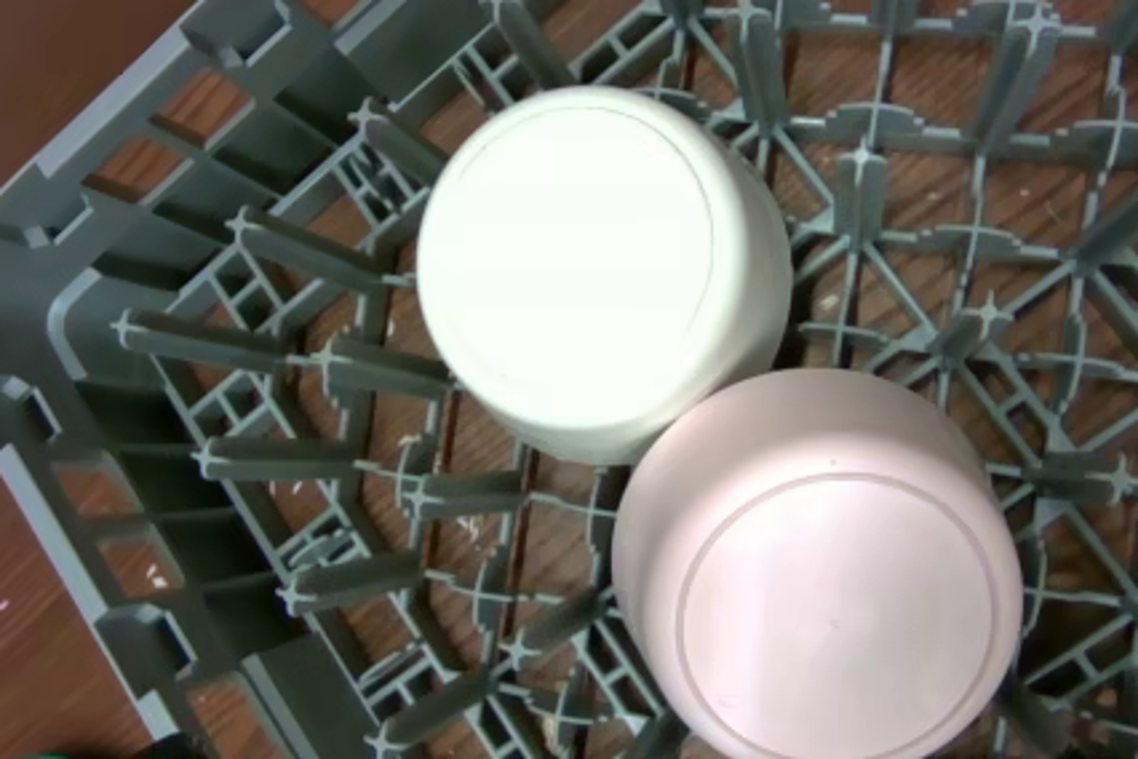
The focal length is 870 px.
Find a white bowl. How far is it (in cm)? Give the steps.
Location: (602, 247)
Edge pixels: (452, 366), (744, 163)
Apparent size = √((744 − 452)² + (366 − 163)²) = 356 px
Actual size ≈ 10.0 cm
Distance = focal length × actual size / apparent size = 870 × 10.0 / 356 = 24.4 cm
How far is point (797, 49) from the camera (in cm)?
32.0
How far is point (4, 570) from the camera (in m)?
0.403
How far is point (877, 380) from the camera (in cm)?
24.8
